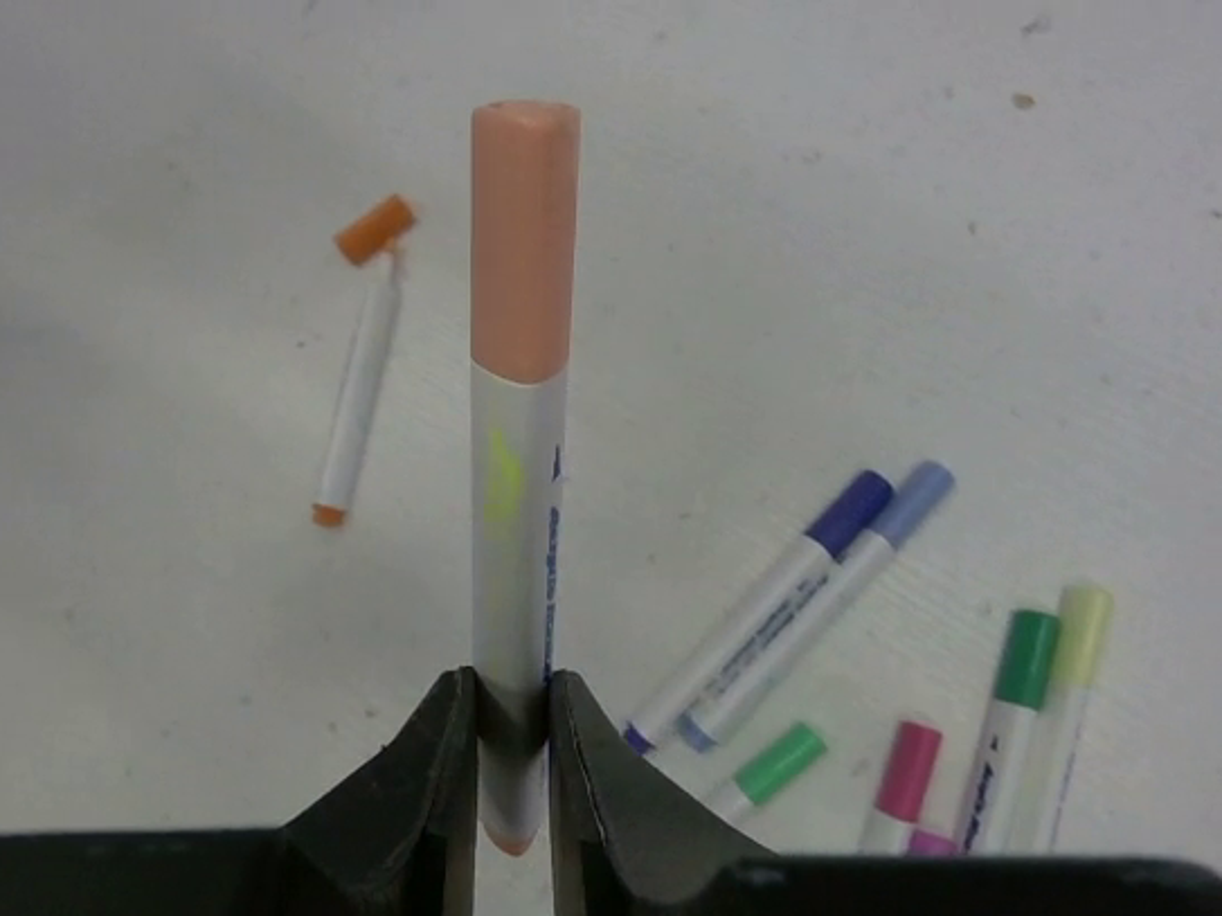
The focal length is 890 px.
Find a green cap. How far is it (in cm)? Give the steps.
Position in the image: (1025, 665)
Opposite edges: (1016, 703), (1037, 613)
Size in pixels = sqrt((1037 - 1016)**2 + (703 - 613)**2) = 92 px
Actual size ~ 2.9 cm
Distance = focal length * actual size / size in pixels = 890 * 2.9 / 92 = 28.1 cm
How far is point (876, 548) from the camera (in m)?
0.286
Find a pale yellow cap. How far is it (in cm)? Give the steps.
Position in the image: (1083, 613)
Opposite edges: (1076, 686), (1089, 586)
Size in pixels = sqrt((1089 - 1076)**2 + (686 - 586)**2) = 101 px
Actual size ~ 3.2 cm
Distance = focal length * actual size / size in pixels = 890 * 3.2 / 101 = 28.2 cm
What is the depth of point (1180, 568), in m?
0.275
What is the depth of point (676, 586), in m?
0.306
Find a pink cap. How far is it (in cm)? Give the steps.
Position in the image: (914, 743)
Opposite edges: (894, 818), (922, 725)
Size in pixels = sqrt((922 - 894)**2 + (818 - 725)**2) = 97 px
Actual size ~ 3.1 cm
Distance = focal length * actual size / size in pixels = 890 * 3.1 / 97 = 28.4 cm
